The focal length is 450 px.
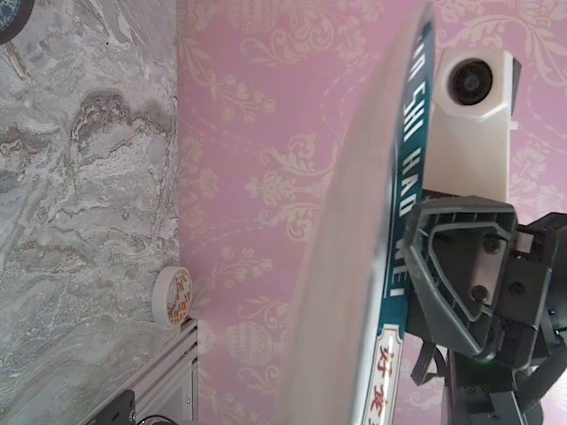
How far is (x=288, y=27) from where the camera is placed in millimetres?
736

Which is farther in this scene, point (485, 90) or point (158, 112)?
point (158, 112)

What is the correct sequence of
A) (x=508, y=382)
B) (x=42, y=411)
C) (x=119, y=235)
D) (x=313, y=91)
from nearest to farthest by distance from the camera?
(x=508, y=382), (x=42, y=411), (x=119, y=235), (x=313, y=91)

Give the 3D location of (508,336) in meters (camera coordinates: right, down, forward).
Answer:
(0.108, 0.055, 0.215)

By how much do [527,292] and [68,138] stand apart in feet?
1.56

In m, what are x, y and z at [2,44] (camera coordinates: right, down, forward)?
(-0.262, -0.146, 0.419)

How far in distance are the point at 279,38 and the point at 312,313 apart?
71.7 centimetres

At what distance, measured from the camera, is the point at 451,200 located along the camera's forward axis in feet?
0.61

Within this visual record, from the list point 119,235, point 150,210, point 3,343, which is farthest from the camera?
point 150,210

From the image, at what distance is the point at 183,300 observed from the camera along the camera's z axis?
29.91 inches

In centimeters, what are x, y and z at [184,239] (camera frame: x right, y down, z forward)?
(-18.6, 4.7, 84.3)

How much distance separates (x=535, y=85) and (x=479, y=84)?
0.52m

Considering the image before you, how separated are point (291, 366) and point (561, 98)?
72.1 cm

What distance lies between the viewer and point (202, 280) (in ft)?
2.78

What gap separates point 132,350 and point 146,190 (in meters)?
0.22

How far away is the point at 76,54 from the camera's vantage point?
1.677 feet

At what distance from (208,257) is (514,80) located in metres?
0.67

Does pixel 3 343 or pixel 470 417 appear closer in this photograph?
pixel 470 417

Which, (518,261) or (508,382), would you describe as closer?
(518,261)

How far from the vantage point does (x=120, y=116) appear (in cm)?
59.2

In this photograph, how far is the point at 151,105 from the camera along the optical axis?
0.67m

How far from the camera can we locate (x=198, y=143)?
0.81 m

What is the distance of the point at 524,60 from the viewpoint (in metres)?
0.66
